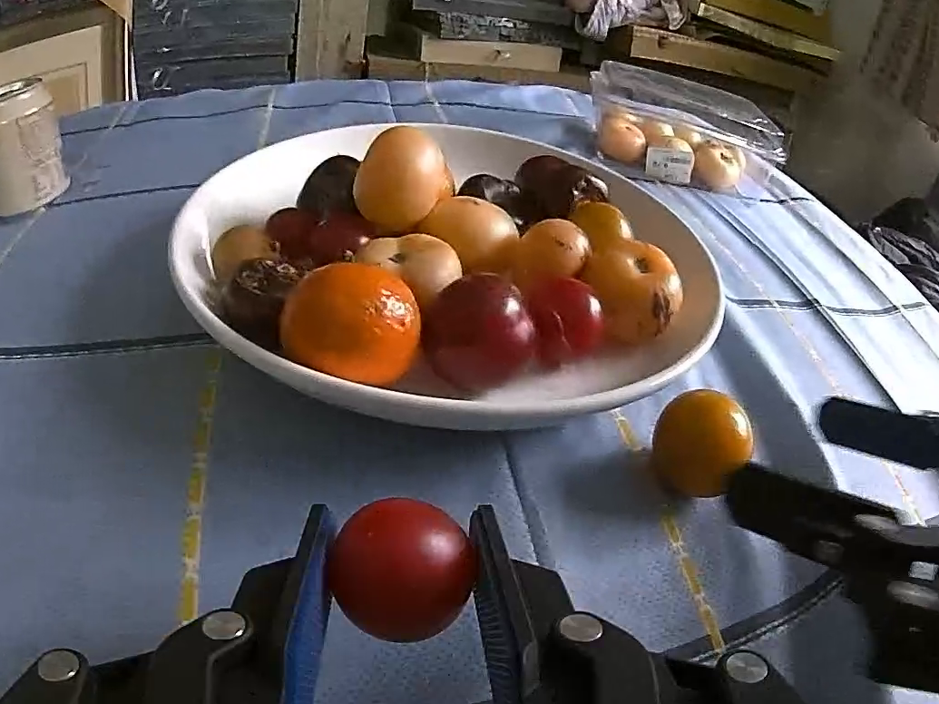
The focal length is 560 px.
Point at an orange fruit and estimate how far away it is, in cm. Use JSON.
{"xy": [703, 441], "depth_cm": 16.2}
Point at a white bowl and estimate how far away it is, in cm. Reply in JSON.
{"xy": [239, 190], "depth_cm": 27.1}
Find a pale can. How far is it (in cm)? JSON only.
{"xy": [23, 146], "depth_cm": 27.8}
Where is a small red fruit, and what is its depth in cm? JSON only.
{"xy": [402, 568], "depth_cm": 9.8}
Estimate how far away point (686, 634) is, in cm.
14.3
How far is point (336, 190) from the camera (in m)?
0.246
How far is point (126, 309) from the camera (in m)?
0.237
